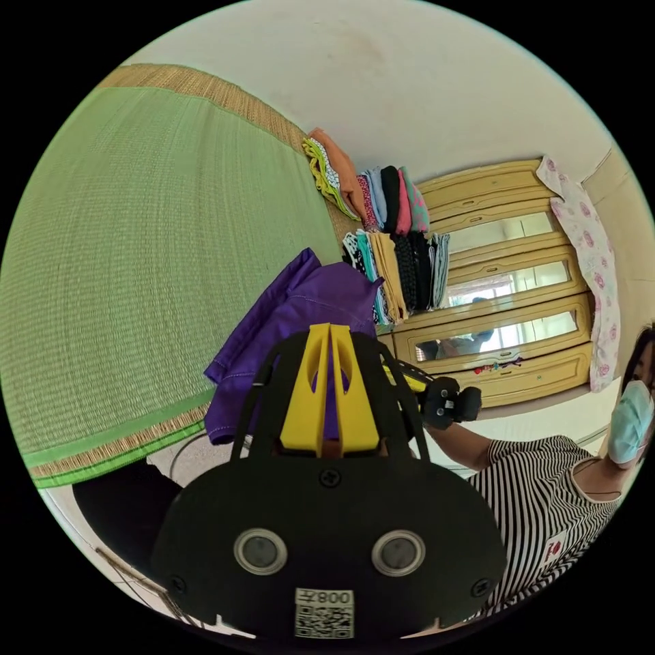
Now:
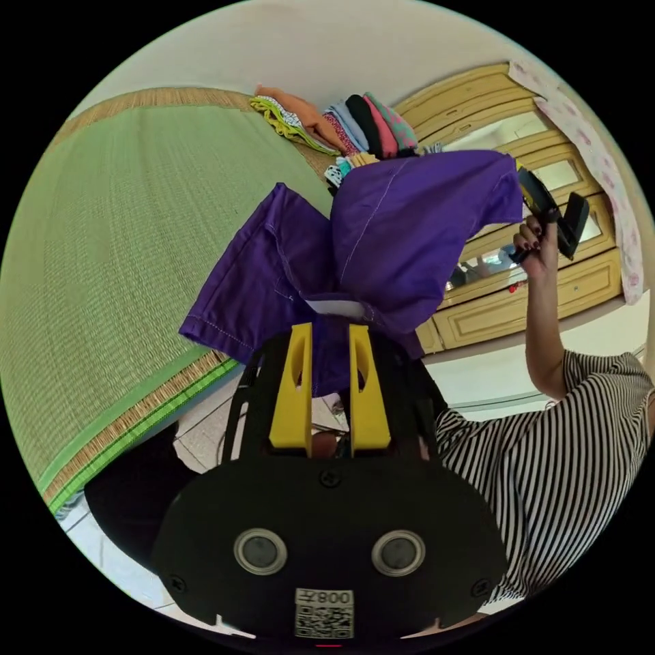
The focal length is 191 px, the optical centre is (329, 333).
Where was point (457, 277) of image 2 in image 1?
[430, 351]
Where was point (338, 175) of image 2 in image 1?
[354, 245]
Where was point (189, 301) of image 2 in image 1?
[216, 346]
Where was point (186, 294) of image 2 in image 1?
[215, 339]
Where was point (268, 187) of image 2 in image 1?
[297, 248]
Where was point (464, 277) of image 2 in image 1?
[435, 353]
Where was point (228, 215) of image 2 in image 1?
[260, 269]
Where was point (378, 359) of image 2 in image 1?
moved
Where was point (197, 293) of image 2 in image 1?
[224, 340]
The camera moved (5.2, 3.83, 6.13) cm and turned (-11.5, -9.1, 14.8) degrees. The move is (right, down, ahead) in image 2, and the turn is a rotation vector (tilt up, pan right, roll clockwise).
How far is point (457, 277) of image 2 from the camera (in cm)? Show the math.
In image 1: (430, 351)
Lens distortion: too large to triangulate
Depth ≈ 103.3 cm
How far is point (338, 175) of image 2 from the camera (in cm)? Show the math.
In image 1: (354, 245)
Lens distortion: too large to triangulate
Depth ≈ 45.5 cm
